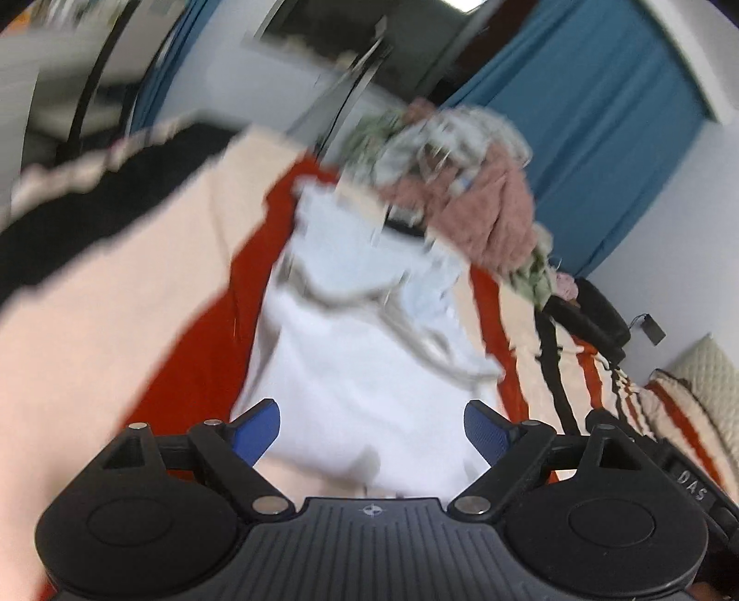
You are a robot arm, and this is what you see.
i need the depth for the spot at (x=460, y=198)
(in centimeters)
116 cm.
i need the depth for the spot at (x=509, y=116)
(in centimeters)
139 cm.
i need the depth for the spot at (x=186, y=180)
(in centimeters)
33 cm.
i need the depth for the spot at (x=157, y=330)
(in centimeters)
21 cm.
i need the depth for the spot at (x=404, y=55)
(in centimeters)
135 cm.
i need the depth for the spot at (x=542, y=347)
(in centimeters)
72 cm.
